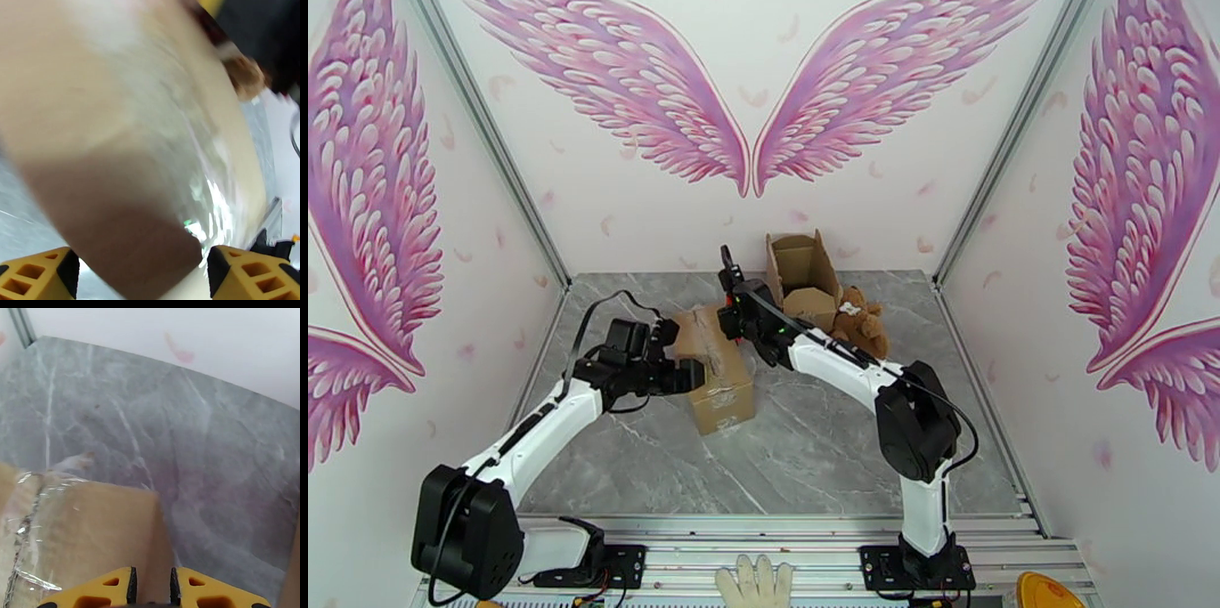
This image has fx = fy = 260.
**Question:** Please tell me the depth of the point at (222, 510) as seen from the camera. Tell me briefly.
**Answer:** Maybe 11.4 inches.

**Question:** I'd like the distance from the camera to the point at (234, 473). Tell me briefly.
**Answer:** Somewhere near 12.3 inches.

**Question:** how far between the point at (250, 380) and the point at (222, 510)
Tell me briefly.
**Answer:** approx 8.4 inches

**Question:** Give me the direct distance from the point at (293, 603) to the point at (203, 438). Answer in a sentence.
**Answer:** It comes to 9.4 inches.

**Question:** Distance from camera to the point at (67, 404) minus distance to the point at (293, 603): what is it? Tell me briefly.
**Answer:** Estimated 8.4 inches.

